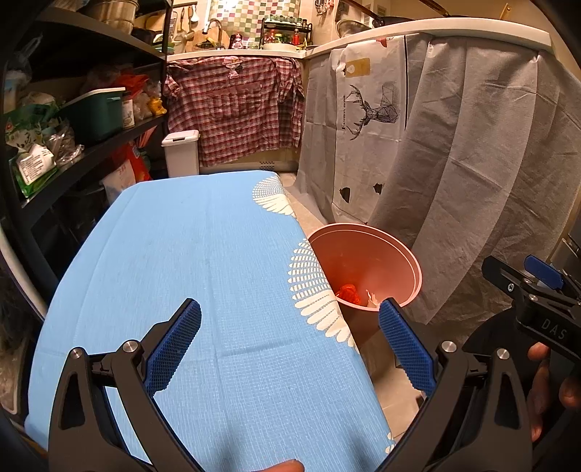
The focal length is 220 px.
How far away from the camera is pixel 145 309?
242 millimetres

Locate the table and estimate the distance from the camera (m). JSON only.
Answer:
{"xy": [203, 254], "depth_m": 0.340}

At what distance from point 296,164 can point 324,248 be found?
1.10 meters

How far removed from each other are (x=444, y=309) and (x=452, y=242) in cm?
13.8

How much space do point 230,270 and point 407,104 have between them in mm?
562

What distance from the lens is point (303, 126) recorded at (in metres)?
1.19

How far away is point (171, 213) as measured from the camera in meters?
0.43

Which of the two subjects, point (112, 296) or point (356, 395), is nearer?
point (356, 395)

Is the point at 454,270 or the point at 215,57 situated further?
the point at 215,57

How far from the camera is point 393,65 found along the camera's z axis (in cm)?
41.2

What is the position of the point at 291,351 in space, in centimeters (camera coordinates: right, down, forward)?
(0.1, 12.8, 22.5)

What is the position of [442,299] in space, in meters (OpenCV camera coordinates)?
(0.316, 0.131, 0.375)

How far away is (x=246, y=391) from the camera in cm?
18.3

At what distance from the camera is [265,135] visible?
125.1cm

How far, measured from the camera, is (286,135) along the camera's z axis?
1.30 m

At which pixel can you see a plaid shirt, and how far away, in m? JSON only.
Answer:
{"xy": [236, 105], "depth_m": 1.097}

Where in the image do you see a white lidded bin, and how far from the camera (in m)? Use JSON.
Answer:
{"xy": [181, 153], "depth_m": 0.979}

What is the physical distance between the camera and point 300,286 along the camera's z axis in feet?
1.00

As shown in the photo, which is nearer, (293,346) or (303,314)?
(293,346)

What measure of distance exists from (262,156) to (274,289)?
1267 mm
